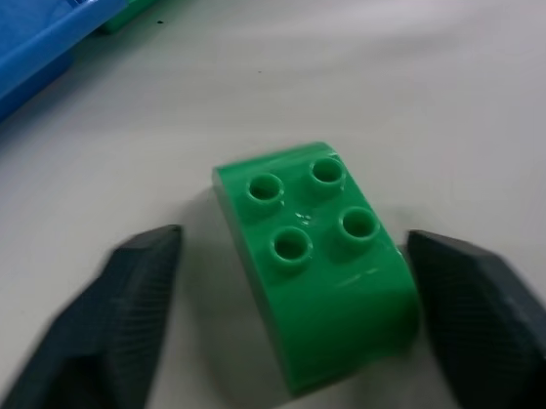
Query: Depth to the surface at (216, 172), please. I need it in millimetres. Digits only.
Result: 101
Query: Quick check: how far is the surface at (351, 361) from the surface at (370, 312) (millimetres)? Digits only.
Result: 12
Query: How far is the surface at (31, 127) from where the picture was taken (millimetres)? Digits only.
Result: 131
Query: Depth reading at the surface at (184, 359) (millimetres)? Digits only.
Result: 87
Query: What's the depth of the surface at (273, 205) in this frame (millimetres)? Digits only.
Result: 90
Query: What is the distance between the camera and the surface at (351, 361) (millimetres)? Digits only.
Result: 82
Query: The surface at (273, 205) from the surface at (343, 274), distance (millimetres)? Digits only.
Result: 23
Query: Where along the depth axis is the surface at (343, 274), counting from the camera (millimetres)? Digits only.
Result: 83
